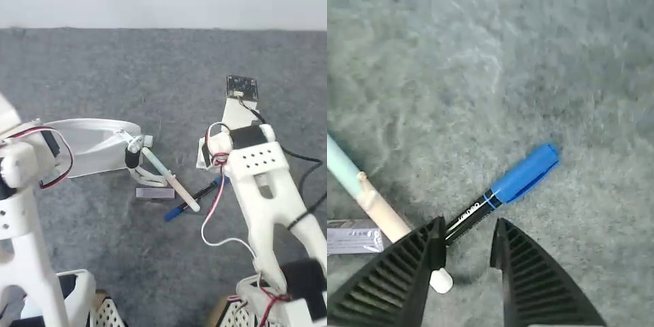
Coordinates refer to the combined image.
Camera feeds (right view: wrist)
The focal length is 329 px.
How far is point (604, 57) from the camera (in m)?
0.177
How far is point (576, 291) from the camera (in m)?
0.092
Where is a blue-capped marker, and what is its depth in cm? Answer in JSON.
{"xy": [521, 176], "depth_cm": 18.0}
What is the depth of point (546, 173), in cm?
18.4
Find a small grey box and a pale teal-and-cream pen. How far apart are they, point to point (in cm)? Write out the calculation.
Small grey box: at (331, 237), depth ≈ 19.2 cm
Pale teal-and-cream pen: at (328, 146), depth ≈ 19.1 cm
Difference in the image plane ≈ 5.2 cm
Depth difference = 19.2 - 19.1 = 0.1 cm
Total distance = sqrt(difference in the image plane^2 + depth difference^2) = sqrt(5.2^2 + 0.1^2) = 5.2 cm
